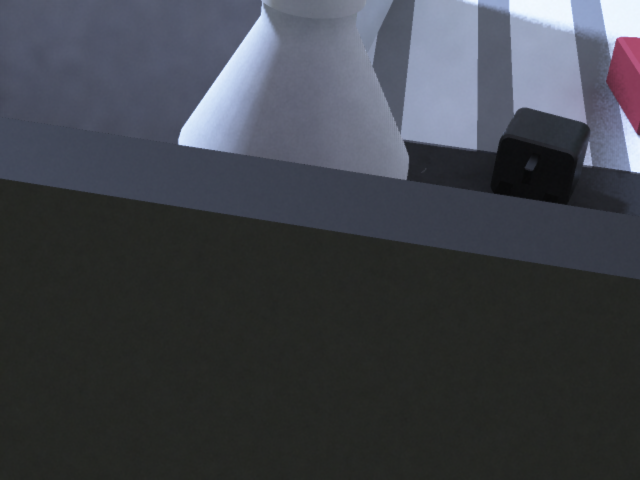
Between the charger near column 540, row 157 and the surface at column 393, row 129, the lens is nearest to the surface at column 393, row 129.
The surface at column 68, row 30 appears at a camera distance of six hundred forty millimetres.
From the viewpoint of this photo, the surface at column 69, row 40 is six hundred forty-three millimetres away.
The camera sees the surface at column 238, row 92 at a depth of three hundred seventy-seven millimetres.
